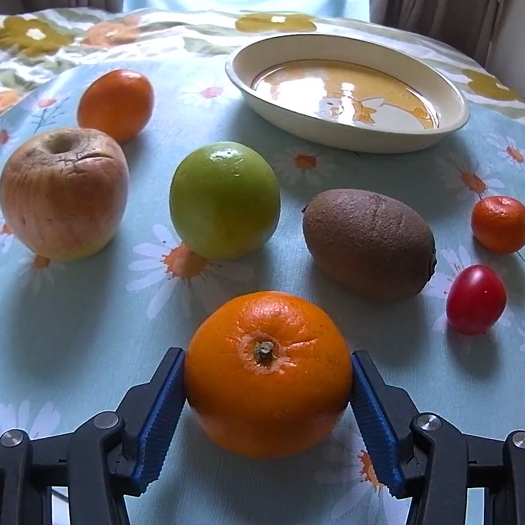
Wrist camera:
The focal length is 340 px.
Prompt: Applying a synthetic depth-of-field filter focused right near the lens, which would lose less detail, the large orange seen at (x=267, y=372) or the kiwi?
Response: the large orange

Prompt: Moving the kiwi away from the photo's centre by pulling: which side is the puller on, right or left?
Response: right

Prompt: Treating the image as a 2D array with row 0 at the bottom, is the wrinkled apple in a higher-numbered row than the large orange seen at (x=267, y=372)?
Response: yes

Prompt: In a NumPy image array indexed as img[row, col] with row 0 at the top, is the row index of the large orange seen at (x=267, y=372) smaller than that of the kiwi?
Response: no

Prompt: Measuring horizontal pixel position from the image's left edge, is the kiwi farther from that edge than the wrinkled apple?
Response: yes

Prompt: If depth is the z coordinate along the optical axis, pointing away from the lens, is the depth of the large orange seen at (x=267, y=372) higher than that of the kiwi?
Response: no

